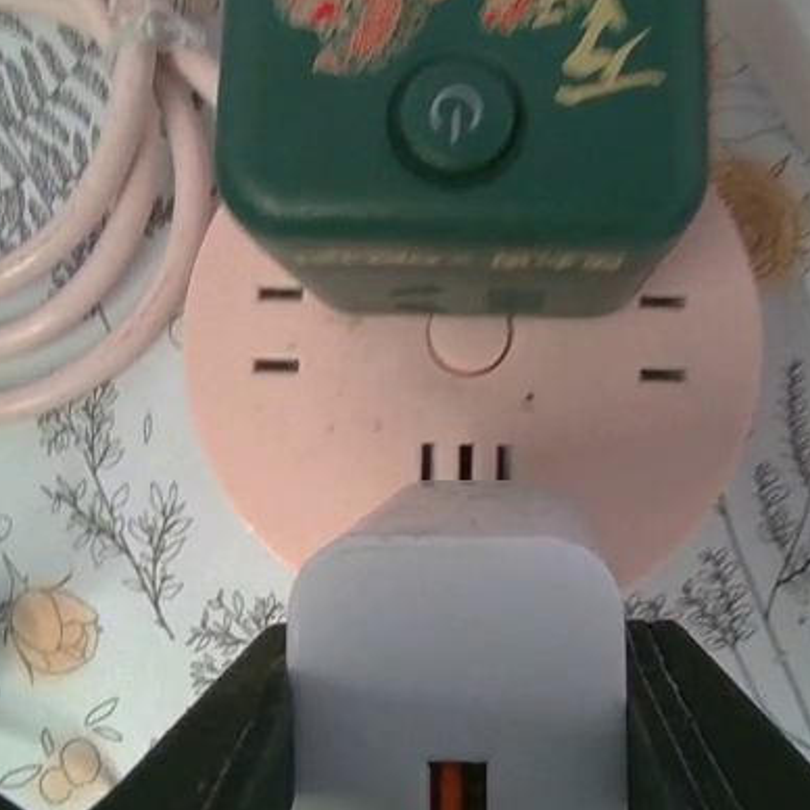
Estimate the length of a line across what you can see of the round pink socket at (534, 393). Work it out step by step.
True size: about 9.8 cm
Endpoints: (192, 411), (759, 382)
Size in pixels = sqrt((759 - 192)^2 + (411 - 382)^2) = 568 px
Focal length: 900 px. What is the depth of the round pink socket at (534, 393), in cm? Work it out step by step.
Depth = focal length * true size / size in pixels = 900 * 9.8 / 568 = 15.5 cm
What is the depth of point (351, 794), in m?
0.081
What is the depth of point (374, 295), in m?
0.133
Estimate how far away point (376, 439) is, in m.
0.153
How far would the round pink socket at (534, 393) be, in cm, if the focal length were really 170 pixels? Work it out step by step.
Depth = focal length * true size / size in pixels = 170 * 9.8 / 568 = 2.9 cm
